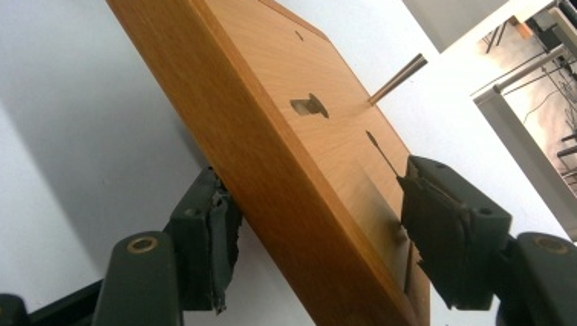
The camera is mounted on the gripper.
If you stretched a string from the spot at pixel x=210, y=110 straight to the spot at pixel x=539, y=190, how long would it be?
Answer:
~179.7 cm
If you stretched a string from the wooden board at x=308, y=181 straight to the spot at pixel x=26, y=147, how long would it be?
Answer:
~10.5 cm
If you stretched a string from the spot at pixel x=71, y=43 straight to the spot at pixel x=544, y=89, how long would it be?
Answer:
~481.6 cm
